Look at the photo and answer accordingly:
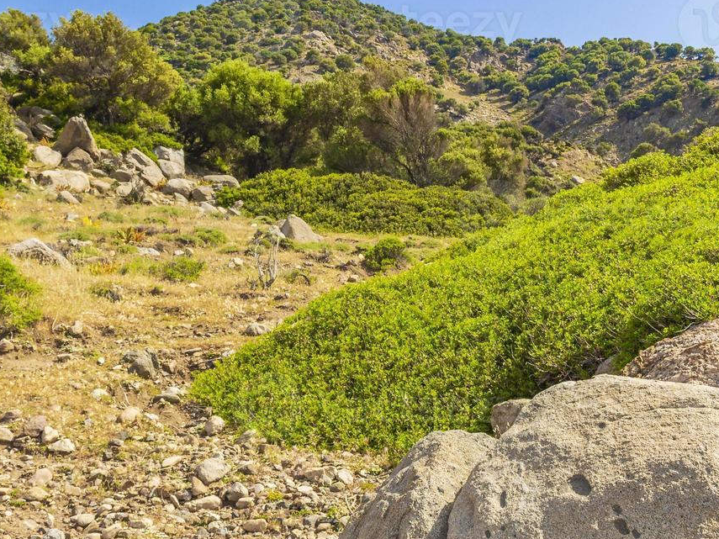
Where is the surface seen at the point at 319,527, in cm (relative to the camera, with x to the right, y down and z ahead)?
(-34, 213, 501)

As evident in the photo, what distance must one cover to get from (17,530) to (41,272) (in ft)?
26.3

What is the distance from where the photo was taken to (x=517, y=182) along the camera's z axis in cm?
4060

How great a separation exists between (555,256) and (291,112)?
3350 centimetres

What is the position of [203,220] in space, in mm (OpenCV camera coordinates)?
(-6108, -1928, 22857)

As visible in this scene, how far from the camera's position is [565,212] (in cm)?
1070

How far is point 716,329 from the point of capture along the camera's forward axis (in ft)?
17.1

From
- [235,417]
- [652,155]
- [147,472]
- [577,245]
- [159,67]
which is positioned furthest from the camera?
[159,67]

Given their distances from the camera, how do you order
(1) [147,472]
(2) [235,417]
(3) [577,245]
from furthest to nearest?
(3) [577,245]
(2) [235,417]
(1) [147,472]

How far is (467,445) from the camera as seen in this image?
4111mm

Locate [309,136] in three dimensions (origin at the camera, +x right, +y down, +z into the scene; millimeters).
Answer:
(-3450, -9007, 39598)

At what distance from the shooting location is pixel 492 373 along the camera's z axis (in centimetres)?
661

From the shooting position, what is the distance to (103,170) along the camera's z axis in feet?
93.2

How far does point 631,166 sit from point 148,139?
1133 inches

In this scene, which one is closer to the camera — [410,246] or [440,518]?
[440,518]

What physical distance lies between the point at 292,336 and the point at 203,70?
61.2m

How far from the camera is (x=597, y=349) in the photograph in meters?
6.07

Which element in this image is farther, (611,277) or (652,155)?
(652,155)

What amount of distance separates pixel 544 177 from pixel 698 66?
1951 inches

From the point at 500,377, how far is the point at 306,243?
1470 cm

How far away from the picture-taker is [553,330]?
645cm

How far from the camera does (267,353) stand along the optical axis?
8324 millimetres

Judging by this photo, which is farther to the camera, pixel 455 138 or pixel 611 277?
pixel 455 138
